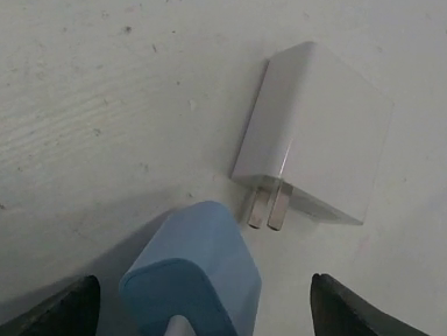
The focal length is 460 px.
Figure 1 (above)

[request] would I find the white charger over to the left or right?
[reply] right
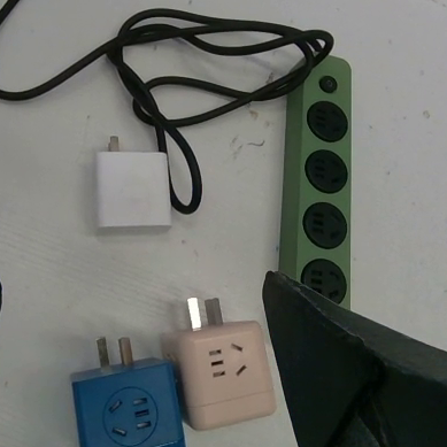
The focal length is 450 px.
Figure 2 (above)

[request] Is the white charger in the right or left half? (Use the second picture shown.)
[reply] left
